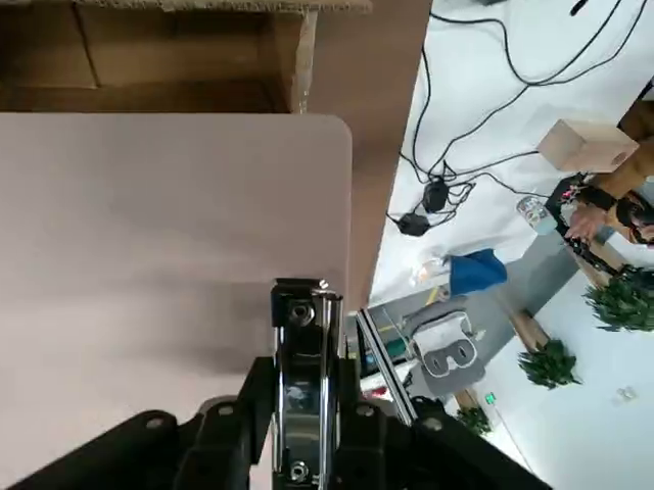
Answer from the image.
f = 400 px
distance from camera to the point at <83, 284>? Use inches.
6.5 in
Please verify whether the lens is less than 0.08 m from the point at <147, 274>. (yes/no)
no
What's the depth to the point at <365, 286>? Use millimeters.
1308 mm
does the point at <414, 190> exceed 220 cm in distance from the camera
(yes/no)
no
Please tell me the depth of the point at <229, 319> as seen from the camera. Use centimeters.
16.7 cm
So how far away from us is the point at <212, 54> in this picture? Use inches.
22.0 in
